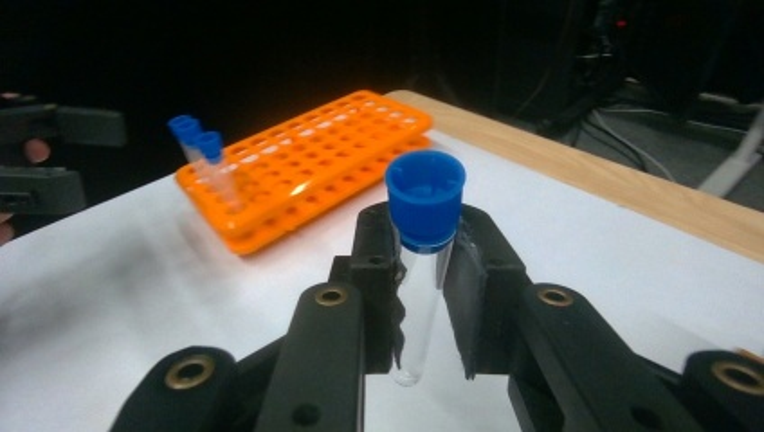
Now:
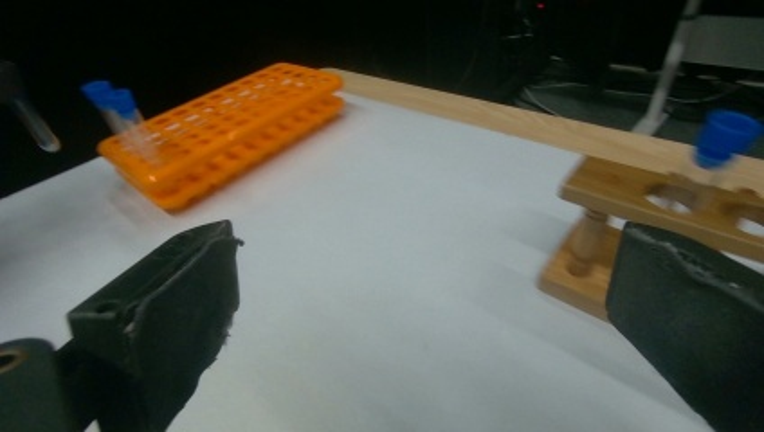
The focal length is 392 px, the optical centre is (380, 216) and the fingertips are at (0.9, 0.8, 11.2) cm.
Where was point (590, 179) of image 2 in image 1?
out of view
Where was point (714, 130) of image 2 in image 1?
out of view
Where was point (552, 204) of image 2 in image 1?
[682, 311]
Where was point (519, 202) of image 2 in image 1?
[642, 302]
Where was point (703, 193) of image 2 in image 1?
out of view
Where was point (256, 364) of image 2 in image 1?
out of view
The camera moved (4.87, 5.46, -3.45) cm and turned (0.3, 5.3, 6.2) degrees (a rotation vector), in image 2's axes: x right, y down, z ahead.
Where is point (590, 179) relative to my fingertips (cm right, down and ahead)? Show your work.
In image 1: out of view, so can't triangulate
Estimated depth ≈ 19.9 cm
Right of the camera = (x - centre x) · depth / focal length = (590 - 380) · 19.9 / 392 = 10.7 cm
Down from the camera = (y - centre y) · depth / focal length = (179 - 216) · 19.9 / 392 = -1.9 cm
Offset = (right, down, depth) - fingertips = (10.7, -1.9, 19.9) - (0.9, 0.8, 11.2) = (9.8, -2.7, 8.7) cm
Would closing now pinch that exact spot? no
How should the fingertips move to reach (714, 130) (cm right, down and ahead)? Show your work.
In image 1: out of view, so can't triangulate
Estimated depth ≈ 15.5 cm
Right of the camera ≈ 13.4 cm
Down from the camera ≈ -3.4 cm
Offset = (right, down, depth) - fingertips = (13.4, -3.4, 15.5) - (0.9, 0.8, 11.2) = (12.5, -4.2, 4.3) cm
Would closing now pinch that exact spot? no
